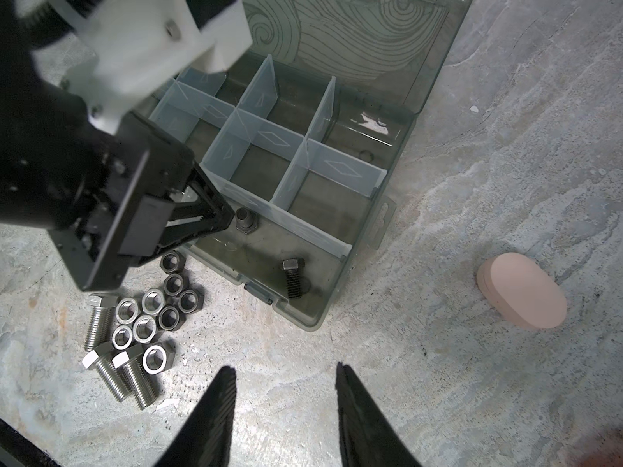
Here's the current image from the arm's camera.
Input: Because of the black nut @ (x=170, y=266), which side of the frame is the risky lane, left or right?
Output: left
Input: To increase the gap between the black screw @ (x=292, y=265) and the black nut @ (x=170, y=266) by moving only the black screw @ (x=292, y=265), do I sweep it left or right in the image?
Output: right
